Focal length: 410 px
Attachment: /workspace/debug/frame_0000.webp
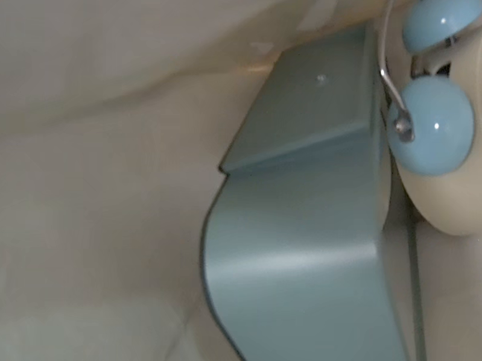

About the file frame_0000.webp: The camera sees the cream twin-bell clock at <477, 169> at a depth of 5.2 inches.
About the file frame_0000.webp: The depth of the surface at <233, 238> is 3.8 inches.
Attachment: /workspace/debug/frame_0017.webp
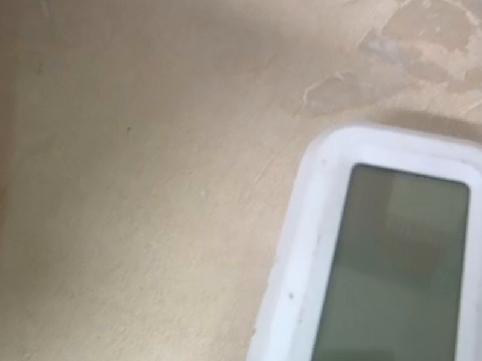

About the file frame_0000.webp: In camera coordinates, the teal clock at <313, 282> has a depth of 3.6 inches.
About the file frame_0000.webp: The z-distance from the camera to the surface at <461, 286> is 6.7 inches.
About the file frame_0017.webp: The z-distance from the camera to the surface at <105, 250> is 5.8 inches.
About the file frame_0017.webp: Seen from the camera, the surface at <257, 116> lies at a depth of 5.7 inches.
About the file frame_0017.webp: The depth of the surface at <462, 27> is 5.0 inches.
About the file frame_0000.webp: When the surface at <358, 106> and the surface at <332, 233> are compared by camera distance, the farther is the surface at <358, 106>.
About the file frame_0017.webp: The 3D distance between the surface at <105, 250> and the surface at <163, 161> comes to 1.3 inches.
